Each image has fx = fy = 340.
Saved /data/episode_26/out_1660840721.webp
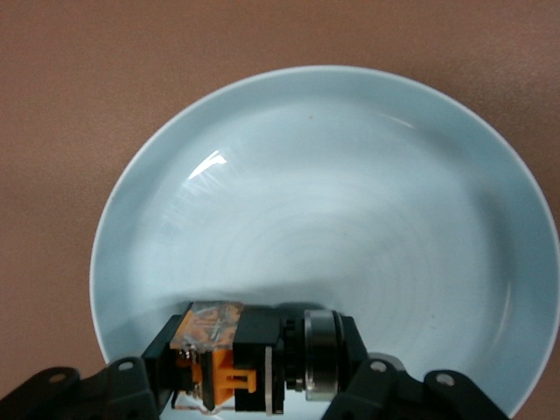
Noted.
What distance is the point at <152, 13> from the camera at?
roughly 0.134m

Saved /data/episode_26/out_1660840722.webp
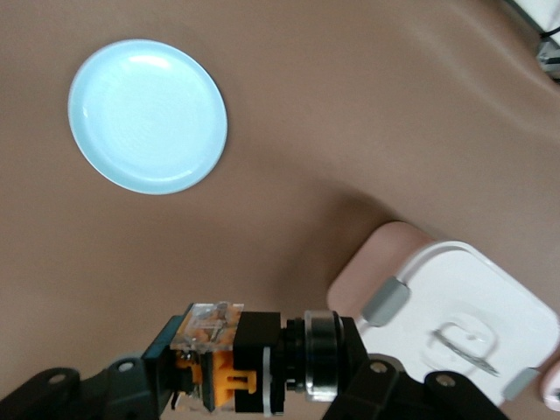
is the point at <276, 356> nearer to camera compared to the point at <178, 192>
yes

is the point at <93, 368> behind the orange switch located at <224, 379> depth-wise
yes

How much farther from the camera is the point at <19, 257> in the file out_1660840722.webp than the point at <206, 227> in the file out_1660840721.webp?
0.318m

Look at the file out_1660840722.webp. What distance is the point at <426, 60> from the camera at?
roughly 0.480m

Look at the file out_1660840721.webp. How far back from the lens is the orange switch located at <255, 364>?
roughly 0.120m

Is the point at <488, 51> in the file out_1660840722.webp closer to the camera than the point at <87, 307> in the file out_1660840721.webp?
no

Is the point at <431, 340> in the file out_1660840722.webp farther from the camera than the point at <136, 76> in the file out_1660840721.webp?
yes

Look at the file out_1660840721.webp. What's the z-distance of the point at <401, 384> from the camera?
roughly 0.107m

